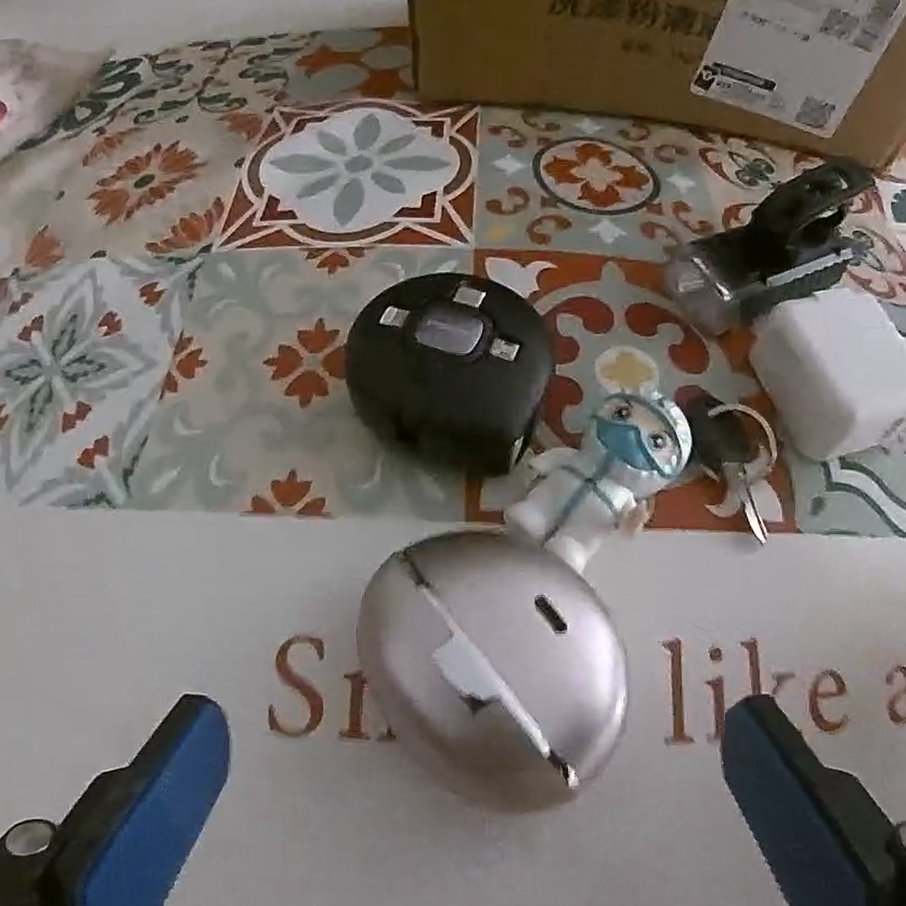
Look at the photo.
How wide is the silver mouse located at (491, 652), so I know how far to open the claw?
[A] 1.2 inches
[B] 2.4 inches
B
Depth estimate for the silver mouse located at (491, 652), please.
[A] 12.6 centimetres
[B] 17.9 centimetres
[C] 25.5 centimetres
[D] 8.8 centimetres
A
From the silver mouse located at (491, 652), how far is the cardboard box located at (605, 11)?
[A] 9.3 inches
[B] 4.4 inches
A
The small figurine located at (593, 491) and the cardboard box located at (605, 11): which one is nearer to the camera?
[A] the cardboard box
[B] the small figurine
B
